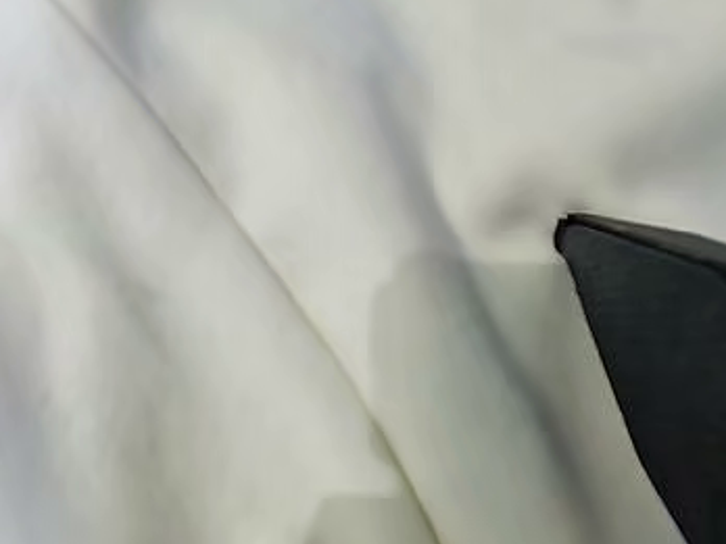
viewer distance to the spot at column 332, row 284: 9.3 cm
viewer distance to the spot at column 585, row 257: 9.1 cm
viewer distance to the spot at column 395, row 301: 9.2 cm
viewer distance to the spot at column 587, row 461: 9.2 cm
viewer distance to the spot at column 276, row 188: 9.6 cm
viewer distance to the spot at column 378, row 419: 8.8 cm
